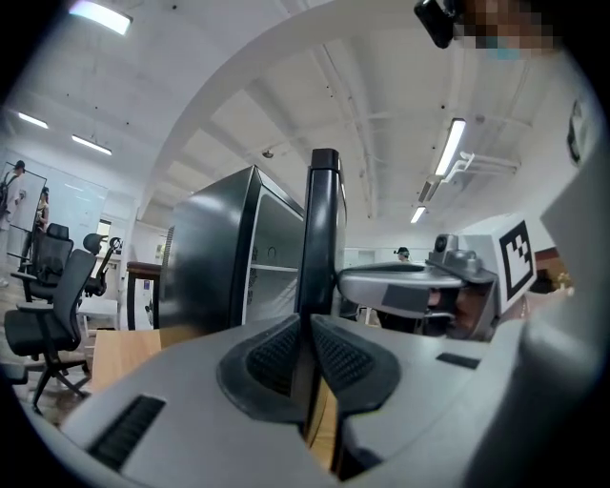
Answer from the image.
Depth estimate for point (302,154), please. approximately 117.5 in
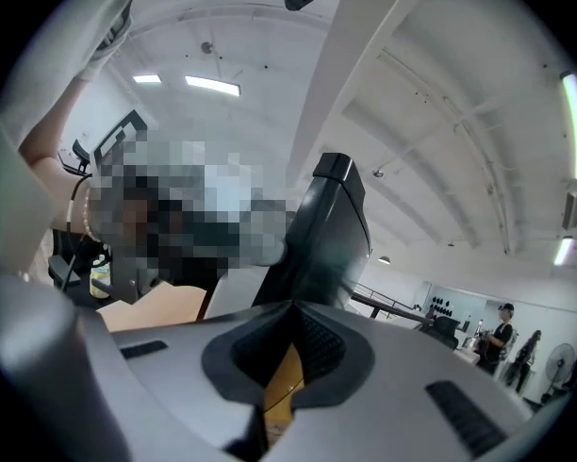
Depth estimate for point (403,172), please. approximately 99.6 in
